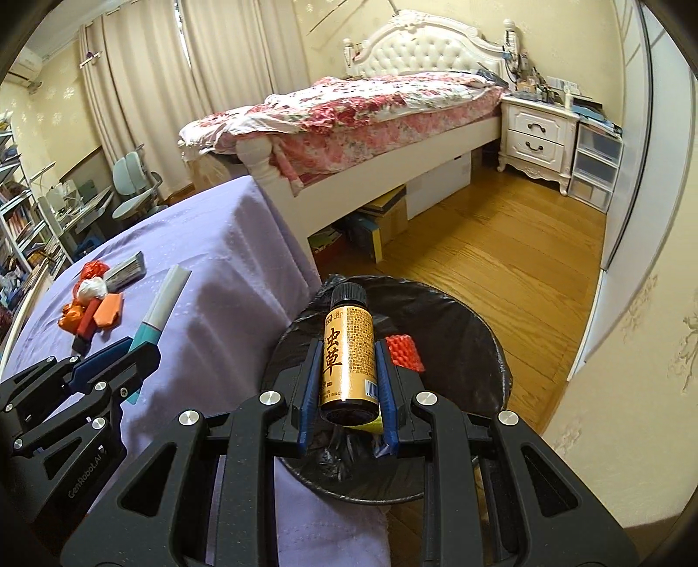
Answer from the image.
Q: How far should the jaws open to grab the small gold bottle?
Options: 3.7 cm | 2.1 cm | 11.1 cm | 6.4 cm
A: 2.1 cm
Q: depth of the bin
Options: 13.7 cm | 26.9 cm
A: 26.9 cm
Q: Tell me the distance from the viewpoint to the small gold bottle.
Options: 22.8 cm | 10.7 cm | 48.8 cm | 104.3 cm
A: 10.7 cm
